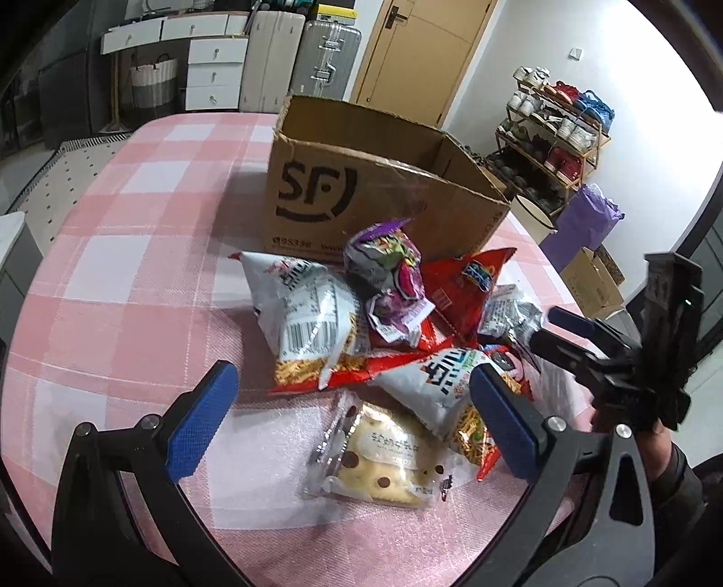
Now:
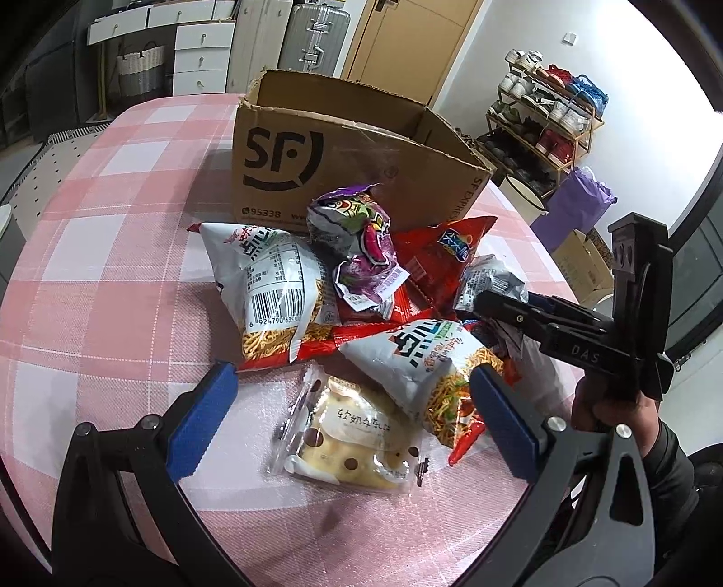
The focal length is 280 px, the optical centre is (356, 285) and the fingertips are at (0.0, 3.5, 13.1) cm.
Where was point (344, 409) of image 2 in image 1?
[377, 433]
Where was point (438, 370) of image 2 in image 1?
[467, 397]
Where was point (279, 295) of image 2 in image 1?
[313, 327]
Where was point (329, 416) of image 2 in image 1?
[364, 440]
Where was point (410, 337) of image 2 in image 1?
[440, 367]
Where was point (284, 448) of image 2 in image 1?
[322, 470]
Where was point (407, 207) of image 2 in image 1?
[433, 238]
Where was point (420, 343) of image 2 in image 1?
[449, 372]
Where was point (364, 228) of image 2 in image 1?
[399, 265]
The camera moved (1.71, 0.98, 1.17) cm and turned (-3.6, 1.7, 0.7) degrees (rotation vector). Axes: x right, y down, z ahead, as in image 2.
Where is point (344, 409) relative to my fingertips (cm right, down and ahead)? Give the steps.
Same point in image 1: (377, 433)
Lens distortion: too large to triangulate
Depth by eye ≈ 15.2 cm
Right of the camera ≈ -0.7 cm
Down from the camera ≈ 7.2 cm
From the fingertips = (right, down, depth) - fingertips = (-0.7, 7.2, 15.2) - (0.0, 3.5, 13.1) = (-0.7, 3.7, 2.1) cm
Would the fingertips close on that exact spot? no
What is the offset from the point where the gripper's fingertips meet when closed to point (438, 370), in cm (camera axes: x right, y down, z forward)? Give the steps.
Same point in image 1: (467, 397)
Lens distortion: too large to triangulate
Depth by eye ≈ 14.0 cm
Right of the camera ≈ 4.4 cm
Down from the camera ≈ 4.5 cm
From the fingertips = (right, down, depth) - fingertips = (4.4, 4.5, 14.0) - (0.0, 3.5, 13.1) = (4.4, 1.0, 0.9) cm
Would the fingertips close on that exact spot? maybe
